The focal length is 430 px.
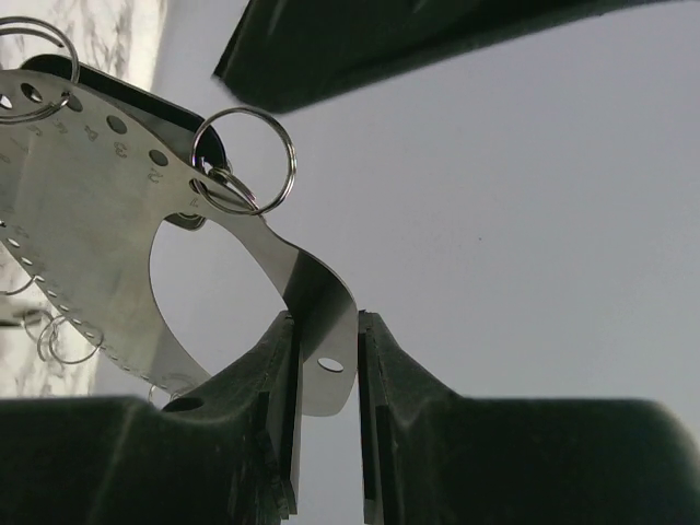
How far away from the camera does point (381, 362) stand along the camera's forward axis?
95mm

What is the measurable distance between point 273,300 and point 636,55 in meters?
0.595

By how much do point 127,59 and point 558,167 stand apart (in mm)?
569

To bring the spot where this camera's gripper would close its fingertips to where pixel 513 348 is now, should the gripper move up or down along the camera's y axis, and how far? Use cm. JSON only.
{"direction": "down", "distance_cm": 9.9}

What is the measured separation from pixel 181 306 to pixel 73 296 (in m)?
0.499

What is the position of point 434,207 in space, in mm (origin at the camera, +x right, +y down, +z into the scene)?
(113, -81, 596)

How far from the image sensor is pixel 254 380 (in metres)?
0.085

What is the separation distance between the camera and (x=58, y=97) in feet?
0.308

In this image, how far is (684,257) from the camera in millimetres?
595

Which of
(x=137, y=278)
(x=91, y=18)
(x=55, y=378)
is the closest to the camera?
(x=137, y=278)

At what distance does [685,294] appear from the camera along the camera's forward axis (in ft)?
1.958

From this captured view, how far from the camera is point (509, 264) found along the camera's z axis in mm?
601

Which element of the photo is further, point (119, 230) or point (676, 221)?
point (676, 221)

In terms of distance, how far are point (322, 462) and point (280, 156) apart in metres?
0.446

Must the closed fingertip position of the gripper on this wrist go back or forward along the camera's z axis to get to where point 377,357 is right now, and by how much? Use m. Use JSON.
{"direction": "back", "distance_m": 0.051}

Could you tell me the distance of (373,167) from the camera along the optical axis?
0.593 meters

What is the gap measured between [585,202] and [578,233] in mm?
43

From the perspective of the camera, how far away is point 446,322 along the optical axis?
611 millimetres

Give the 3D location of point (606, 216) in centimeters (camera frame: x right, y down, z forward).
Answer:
(35.2, -6.9, 59.0)

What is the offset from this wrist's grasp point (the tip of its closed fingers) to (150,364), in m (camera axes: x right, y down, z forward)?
(-0.075, 0.020, 0.021)

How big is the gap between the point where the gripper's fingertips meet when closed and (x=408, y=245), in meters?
0.463

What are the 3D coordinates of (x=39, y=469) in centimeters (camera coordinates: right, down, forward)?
(-2.2, 1.4, 3.0)

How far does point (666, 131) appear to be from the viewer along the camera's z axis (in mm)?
575

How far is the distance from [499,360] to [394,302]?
0.174 m

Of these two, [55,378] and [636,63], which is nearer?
[55,378]

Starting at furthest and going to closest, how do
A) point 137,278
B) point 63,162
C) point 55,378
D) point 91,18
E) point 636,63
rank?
point 636,63
point 55,378
point 91,18
point 137,278
point 63,162

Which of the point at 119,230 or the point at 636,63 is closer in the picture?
the point at 119,230
